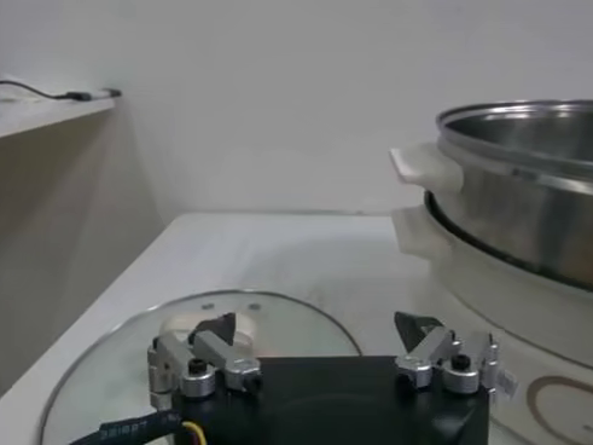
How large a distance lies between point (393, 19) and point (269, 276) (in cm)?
41.5

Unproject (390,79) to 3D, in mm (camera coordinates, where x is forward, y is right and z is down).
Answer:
(618, 147, -222)

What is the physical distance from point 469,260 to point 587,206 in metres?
0.09

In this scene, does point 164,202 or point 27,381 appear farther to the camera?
point 164,202

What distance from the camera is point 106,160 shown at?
2.358 feet

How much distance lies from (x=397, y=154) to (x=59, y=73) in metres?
0.62

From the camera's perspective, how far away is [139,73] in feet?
2.15

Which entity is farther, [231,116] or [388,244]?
[231,116]

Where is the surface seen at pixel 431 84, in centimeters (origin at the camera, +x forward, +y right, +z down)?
(61.4, 20.9, -21.4)

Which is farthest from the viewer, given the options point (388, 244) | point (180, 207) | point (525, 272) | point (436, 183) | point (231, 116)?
point (180, 207)

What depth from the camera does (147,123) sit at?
687mm

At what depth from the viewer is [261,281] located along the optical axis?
1.696 ft

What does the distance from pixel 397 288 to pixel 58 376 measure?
379 millimetres

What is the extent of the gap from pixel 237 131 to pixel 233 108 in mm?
38

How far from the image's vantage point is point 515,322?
26.8 centimetres

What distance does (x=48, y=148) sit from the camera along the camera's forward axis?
0.72 meters

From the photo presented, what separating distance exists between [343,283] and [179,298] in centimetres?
20.4

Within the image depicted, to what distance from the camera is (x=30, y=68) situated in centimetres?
67.0

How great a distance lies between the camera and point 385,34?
1.953 ft

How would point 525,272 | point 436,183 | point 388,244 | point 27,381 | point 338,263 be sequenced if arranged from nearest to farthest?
point 525,272, point 436,183, point 27,381, point 338,263, point 388,244

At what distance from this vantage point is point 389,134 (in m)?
0.65

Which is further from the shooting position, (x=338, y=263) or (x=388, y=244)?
(x=388, y=244)

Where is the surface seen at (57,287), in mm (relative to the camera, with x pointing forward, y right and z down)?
(843, -513, 139)
